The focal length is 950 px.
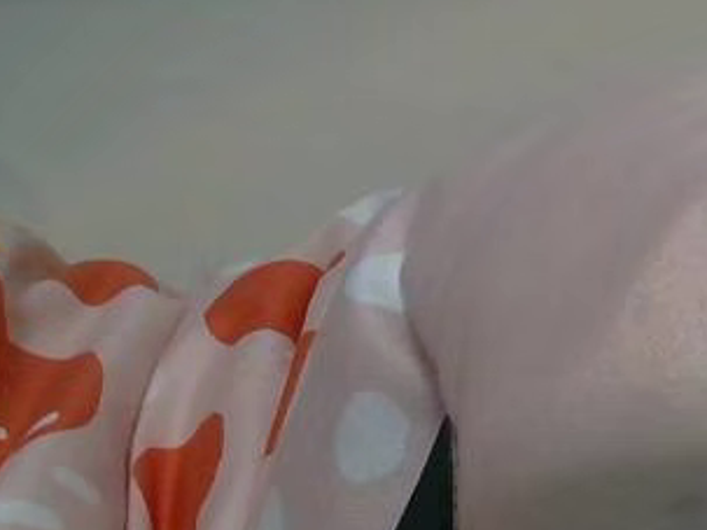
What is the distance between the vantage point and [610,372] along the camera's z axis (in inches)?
2.69

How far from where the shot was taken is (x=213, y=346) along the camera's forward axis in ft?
0.57

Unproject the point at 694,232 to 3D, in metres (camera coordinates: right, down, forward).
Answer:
(0.026, -0.002, 0.070)

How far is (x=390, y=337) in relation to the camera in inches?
4.45

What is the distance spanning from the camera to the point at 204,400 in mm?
165

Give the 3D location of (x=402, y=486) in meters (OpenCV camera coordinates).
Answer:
(0.005, 0.022, 0.095)

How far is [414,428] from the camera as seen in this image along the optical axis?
100 millimetres

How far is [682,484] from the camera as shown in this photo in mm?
71

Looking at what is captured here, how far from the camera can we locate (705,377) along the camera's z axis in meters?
0.07

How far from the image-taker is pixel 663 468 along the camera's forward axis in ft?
0.23

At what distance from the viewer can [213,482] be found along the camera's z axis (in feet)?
0.49
